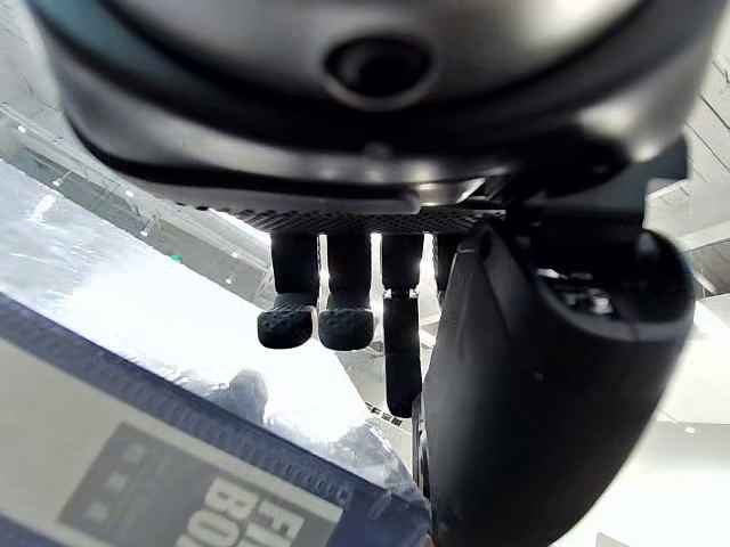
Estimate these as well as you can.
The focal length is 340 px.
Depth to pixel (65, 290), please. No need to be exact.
roughly 0.08 m

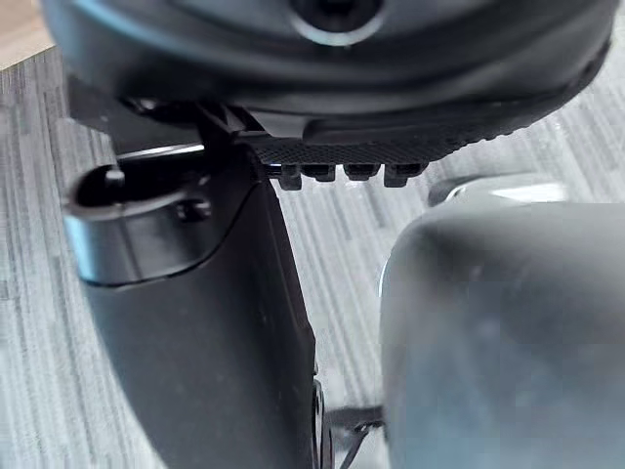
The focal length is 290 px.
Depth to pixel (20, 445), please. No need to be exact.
roughly 0.58 m

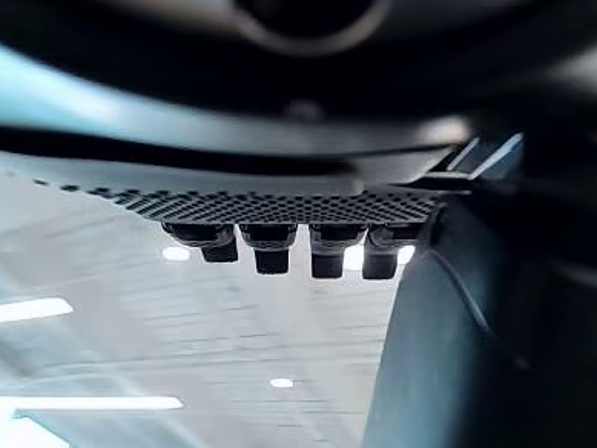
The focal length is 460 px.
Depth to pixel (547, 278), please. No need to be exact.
roughly 0.04 m

